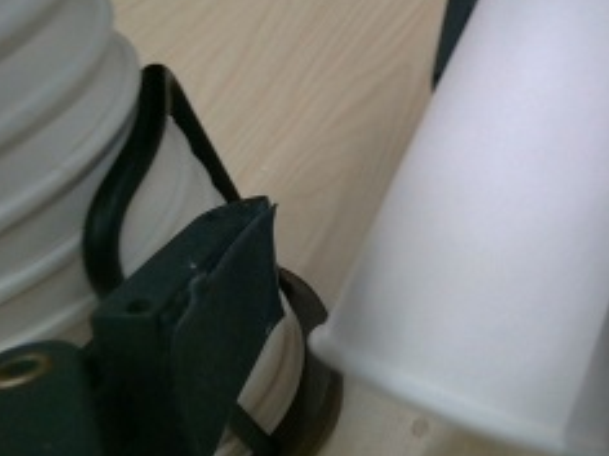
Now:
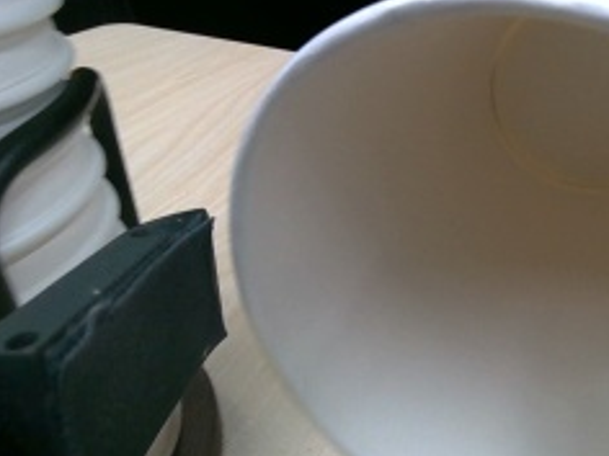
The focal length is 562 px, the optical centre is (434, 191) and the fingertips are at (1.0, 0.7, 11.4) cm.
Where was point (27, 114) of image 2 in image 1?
[118, 144]
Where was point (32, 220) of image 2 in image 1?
[146, 229]
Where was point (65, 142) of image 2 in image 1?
[155, 150]
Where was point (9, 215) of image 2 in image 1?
[128, 236]
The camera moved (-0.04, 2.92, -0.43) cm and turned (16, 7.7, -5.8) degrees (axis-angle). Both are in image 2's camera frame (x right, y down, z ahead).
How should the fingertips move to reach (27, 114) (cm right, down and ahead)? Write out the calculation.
Match in image 1: (118, 144)
Lens distortion: small
Corrected for the turn = (118, 144) rotated by (-16, -7.7, 5.8) degrees = (5, 266)
Shift in y = 266 - 114 = 152 px
Pixels from centre = 266 - 191 = 75 px
Depth = (focal length * move down - pixels from centre * move ahead) / shift = (562 * 2.92 - 75 * (-0.43)) / 152 = (1641.04 - (-32.25)) / 152 = 1673.29 / 152 = 11.0 cm
Right of the camera = (x - centre x) * depth / focal length = (27 - 434) * 11.0 / 562 = -8.0 cm
Down from the camera = (y - centre y) * depth / focal length = (114 - 191) * 11.0 / 562 = -1.5 cm
Offset = (right, down, depth) - fingertips = (-8.0, -1.5, 11.0) - (1.0, 0.7, 11.4) = (-9.0, -2.2, -0.4) cm
Between the fingers? no
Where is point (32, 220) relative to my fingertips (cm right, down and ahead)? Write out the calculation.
Match in image 1: (146, 229)
Lens distortion: small
Corrected for the turn = (146, 229) rotated by (-16, -7.7, 5.8) degrees = (11, 366)
Shift in y = 366 - 220 = 146 px
Pixels from centre = 366 - 191 = 175 px
Depth = (focal length * move down - pixels from centre * move ahead) / shift = (562 * 2.92 - 175 * (-0.43)) / 146 = (1641.04 - (-75.25)) / 146 = 1716.29 / 146 = 11.8 cm
Right of the camera = (x - centre x) * depth / focal length = (32 - 434) * 11.8 / 562 = -8.4 cm
Down from the camera = (y - centre y) * depth / focal length = (220 - 191) * 11.8 / 562 = 0.6 cm
Offset = (right, down, depth) - fingertips = (-8.4, 0.6, 11.8) - (1.0, 0.7, 11.4) = (-9.4, -0.1, 0.4) cm
Between the fingers? no
